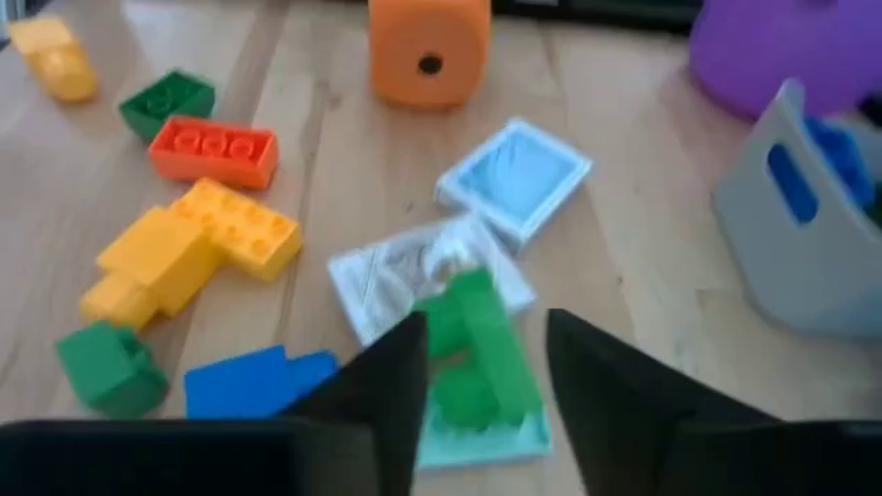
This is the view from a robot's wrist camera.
As the camera sees it, on which side, right or left, is the green brick at pixel 117,379 free to be touched without a sideways swipe also catching the white card at pixel 516,178? Answer: left
In a left-right mirrored copy of the photo, which side of the white card at pixel 516,178 is the green brick at pixel 117,379 on, left or right? Answer: right
Suppose a haze effect is added that grows stronger toward the bottom of the picture; which of the white card at pixel 516,178 or the green brick at pixel 117,379 looks hazier? Answer: the green brick
To tow the grey bin at pixel 809,263 further from the centre of the photo, which side of it should the rope be tied to, left or right? Answer: right
